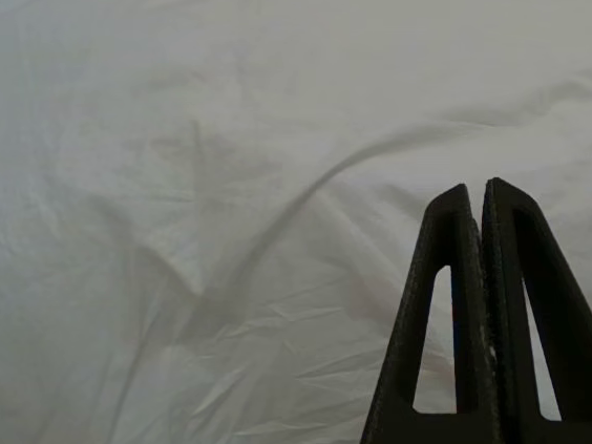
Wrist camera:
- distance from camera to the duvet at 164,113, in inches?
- Around 18.4 in.
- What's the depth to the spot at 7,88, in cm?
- 51.1 cm from the camera.
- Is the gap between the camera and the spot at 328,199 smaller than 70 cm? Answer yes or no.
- yes
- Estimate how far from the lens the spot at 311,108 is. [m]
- About 0.441 m from the camera.
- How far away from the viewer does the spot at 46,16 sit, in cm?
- Approximately 53.4 cm.
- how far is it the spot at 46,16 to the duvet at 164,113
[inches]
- It comes to 5.4 in.
